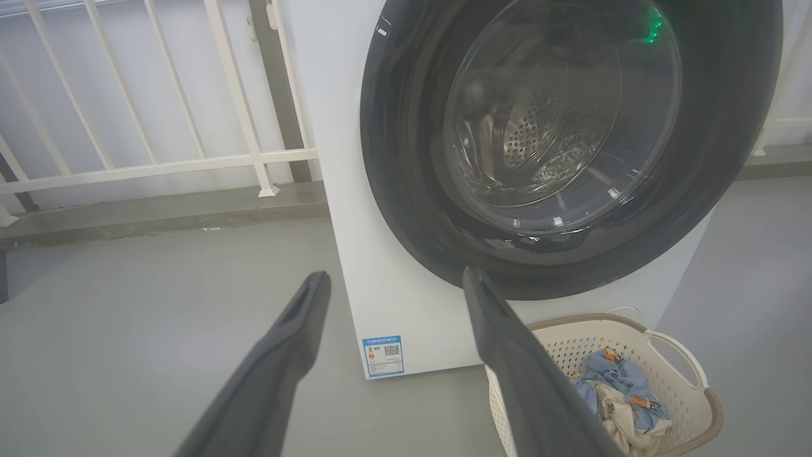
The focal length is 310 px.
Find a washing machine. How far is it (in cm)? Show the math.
Location: (536, 125)
Opposite edges: (326, 189), (726, 189)
Size in the image = 726 - 326 = 400 px
Real size ≈ 52.1 cm
Distance = focal length * real size / size in the image = 310 * 52.1 / 400 = 40.4 cm
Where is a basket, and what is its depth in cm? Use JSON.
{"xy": [576, 335], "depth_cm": 55.4}
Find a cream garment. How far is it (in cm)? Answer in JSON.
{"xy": [616, 411], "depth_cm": 46.5}
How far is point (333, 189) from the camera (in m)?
0.391
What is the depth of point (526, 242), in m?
0.443
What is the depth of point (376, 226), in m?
0.421
